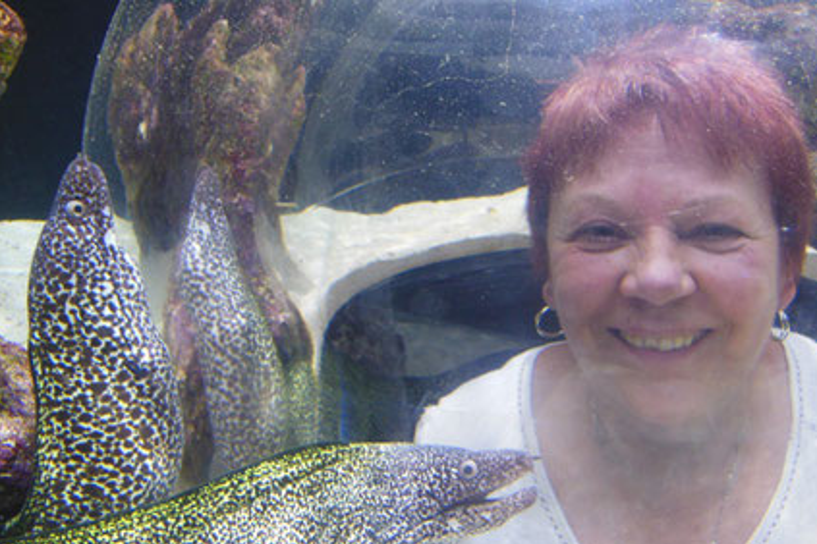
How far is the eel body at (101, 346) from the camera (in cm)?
63.6
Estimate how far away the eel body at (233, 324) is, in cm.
72.2
